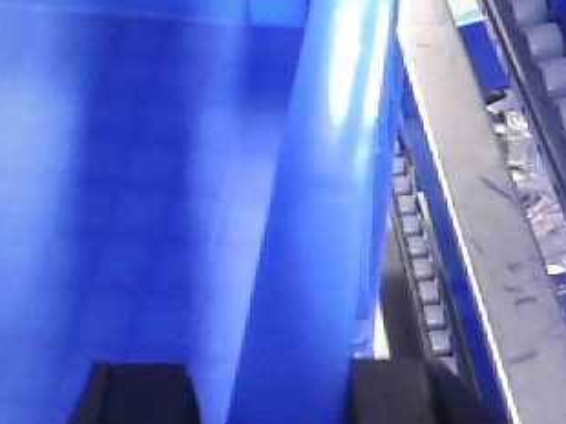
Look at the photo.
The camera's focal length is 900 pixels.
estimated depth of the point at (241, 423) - 11 cm
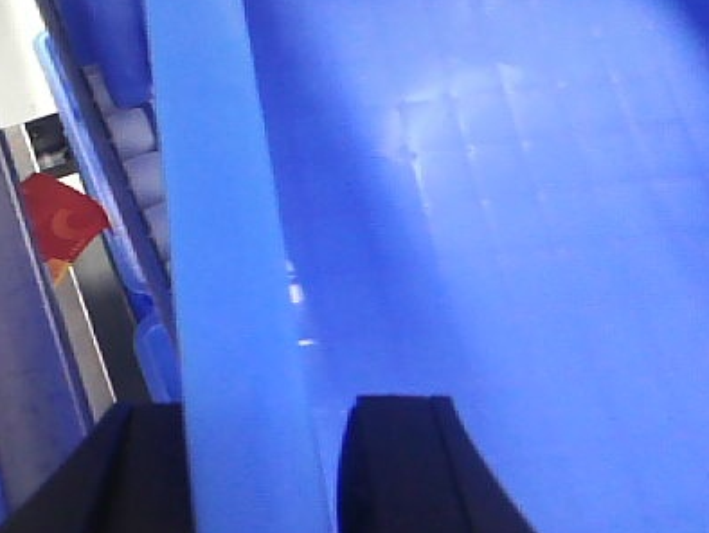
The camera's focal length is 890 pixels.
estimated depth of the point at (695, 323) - 30 cm
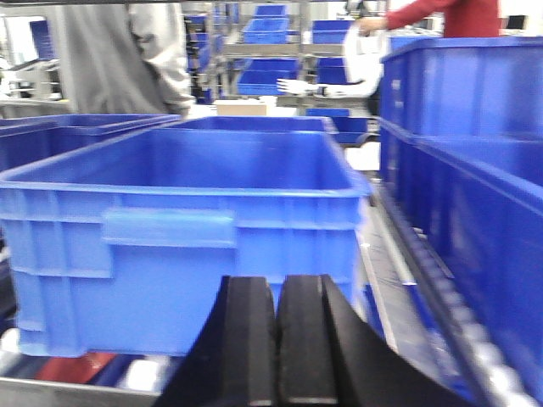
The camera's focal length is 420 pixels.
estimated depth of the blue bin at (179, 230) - 34 cm
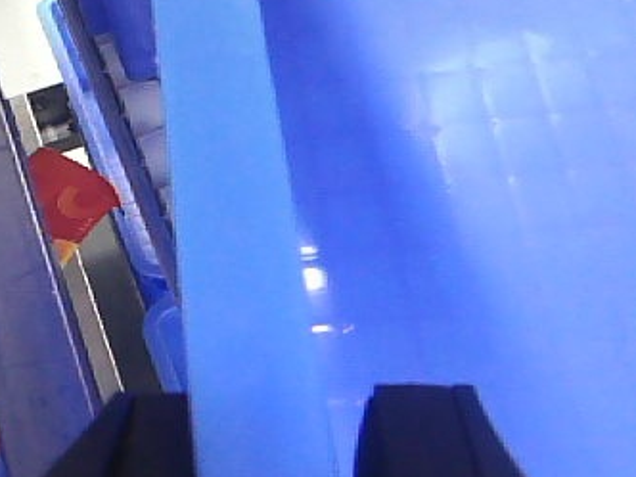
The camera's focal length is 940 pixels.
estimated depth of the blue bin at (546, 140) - 32 cm
